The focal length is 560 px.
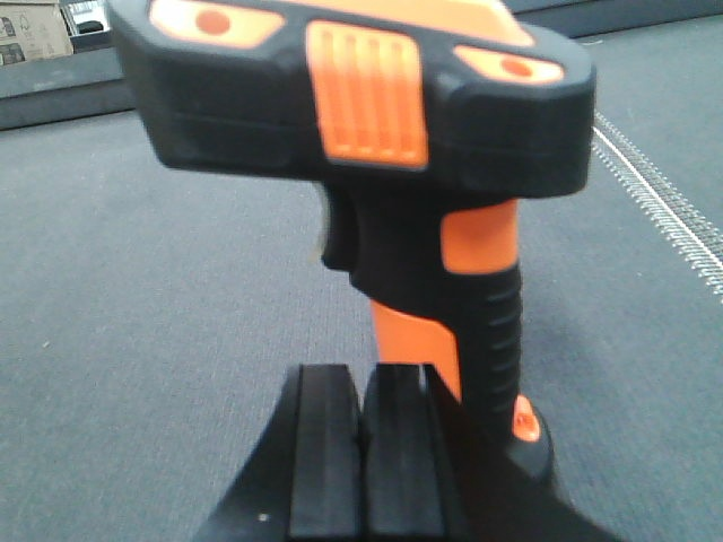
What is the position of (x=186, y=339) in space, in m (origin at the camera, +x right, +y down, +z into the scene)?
(-0.097, 0.048, 0.316)

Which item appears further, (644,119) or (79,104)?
(79,104)

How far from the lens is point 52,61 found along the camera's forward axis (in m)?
0.711

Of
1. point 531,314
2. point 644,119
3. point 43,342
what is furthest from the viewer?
point 644,119

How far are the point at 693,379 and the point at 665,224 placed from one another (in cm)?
12.8

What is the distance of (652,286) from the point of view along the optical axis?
291 mm

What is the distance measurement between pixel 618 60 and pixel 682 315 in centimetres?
41.9

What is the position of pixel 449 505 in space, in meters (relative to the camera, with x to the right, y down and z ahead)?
(0.012, 0.034, 0.077)

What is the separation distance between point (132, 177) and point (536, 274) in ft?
1.305

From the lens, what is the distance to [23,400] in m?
0.295

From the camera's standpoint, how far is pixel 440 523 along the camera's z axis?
72mm

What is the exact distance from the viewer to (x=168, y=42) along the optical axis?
3.86 inches

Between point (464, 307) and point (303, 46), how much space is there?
0.082 meters

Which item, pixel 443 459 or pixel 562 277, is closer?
pixel 443 459

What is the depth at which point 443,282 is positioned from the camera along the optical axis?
0.483ft

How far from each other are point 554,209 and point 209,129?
0.309 m

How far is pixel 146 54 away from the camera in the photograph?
0.098m

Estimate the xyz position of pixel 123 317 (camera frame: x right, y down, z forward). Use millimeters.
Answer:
(-144, 38, 344)

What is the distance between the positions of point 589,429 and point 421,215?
0.470 ft

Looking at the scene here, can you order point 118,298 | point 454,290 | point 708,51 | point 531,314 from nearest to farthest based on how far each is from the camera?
1. point 454,290
2. point 531,314
3. point 118,298
4. point 708,51

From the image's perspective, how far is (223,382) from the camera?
0.926 feet

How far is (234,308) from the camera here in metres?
0.333

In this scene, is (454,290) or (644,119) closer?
(454,290)
